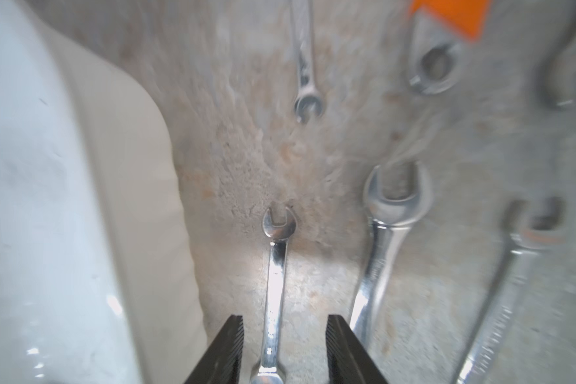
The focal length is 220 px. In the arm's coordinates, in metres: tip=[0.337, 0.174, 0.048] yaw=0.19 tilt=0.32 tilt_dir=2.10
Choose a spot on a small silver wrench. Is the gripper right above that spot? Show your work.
Small silver wrench: pixel (274, 264)
Where the gripper would land: (295, 274)
Offset right in the image ≈ -0.012 m
Offset up in the image ≈ 0.005 m
Image right, in the arm's axes = (cos(yaw), sin(yaw)) = (cos(0.19), sin(0.19)) = (0.982, 0.189)
Image up, in the arm's axes = (-sin(yaw), cos(yaw)) = (-0.189, 0.982)
Move = offset right * image right + offset up * image up = -0.012 * (0.982, 0.189) + 0.005 * (-0.189, 0.982) = (-0.013, 0.003) m
Target = tip + move = (0.337, 0.174) + (-0.013, 0.003) = (0.324, 0.177) m
Distance to move = sqrt((-0.013)^2 + 0.003^2) = 0.013 m
Lined up (within 0.02 m)? 0.013 < 0.02, so yes
